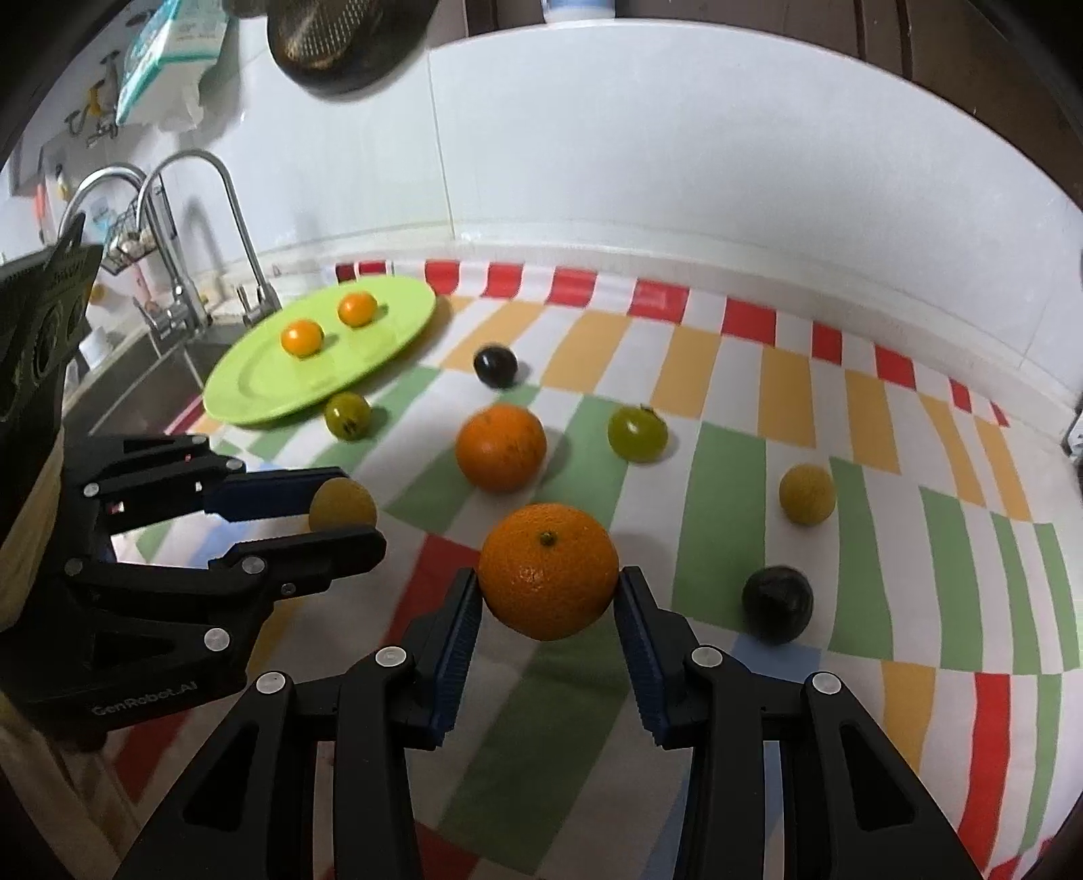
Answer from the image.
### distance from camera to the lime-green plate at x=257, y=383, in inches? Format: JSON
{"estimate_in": 11.2}

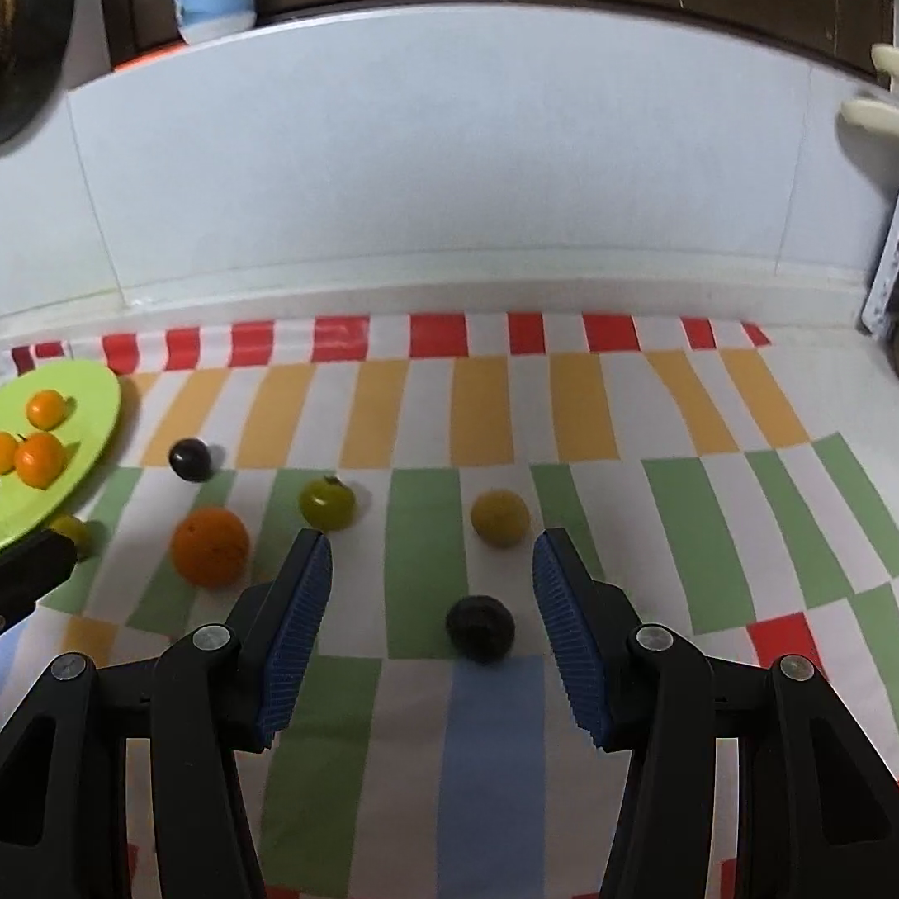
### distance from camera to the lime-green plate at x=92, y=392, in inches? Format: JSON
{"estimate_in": 13.7}

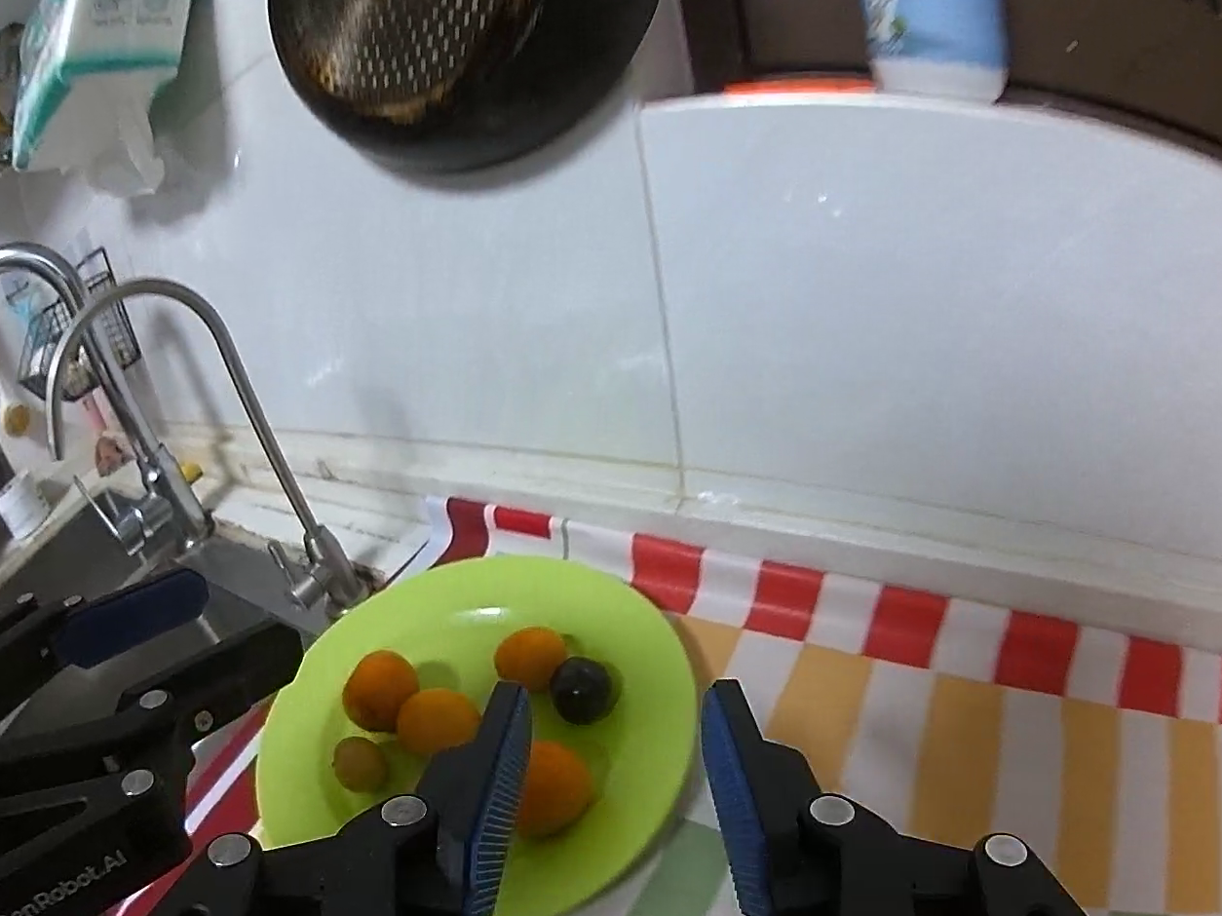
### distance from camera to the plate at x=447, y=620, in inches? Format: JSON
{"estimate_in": 12.9}

